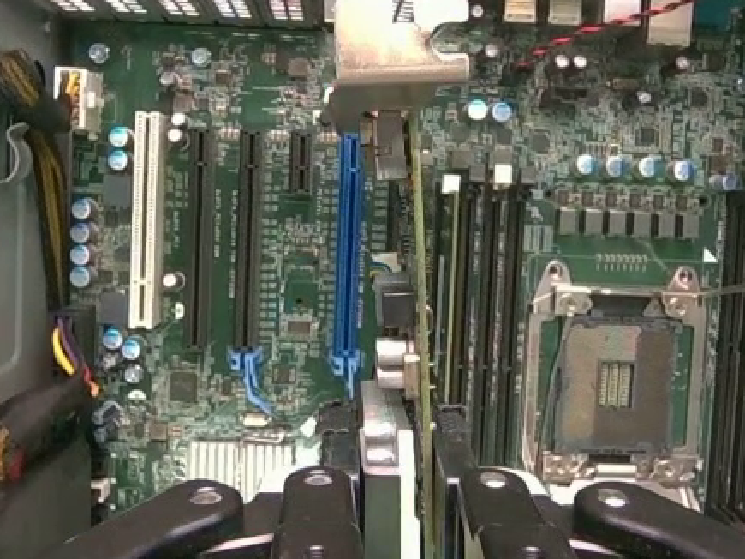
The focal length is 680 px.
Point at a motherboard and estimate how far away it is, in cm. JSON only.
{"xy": [283, 318], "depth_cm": 28.1}
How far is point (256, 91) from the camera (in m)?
0.277
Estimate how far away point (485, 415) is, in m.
0.282
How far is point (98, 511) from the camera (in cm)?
28.0
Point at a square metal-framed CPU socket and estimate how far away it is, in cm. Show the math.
Pixel: (608, 378)
Edges: (527, 371), (703, 378)
Size in pixels = sqrt((703 - 527)^2 + (378 - 371)^2) = 176 px
Real size ≈ 7.6 cm
Depth = focal length * real size / size in pixels = 680 * 7.6 / 176 = 29.4 cm
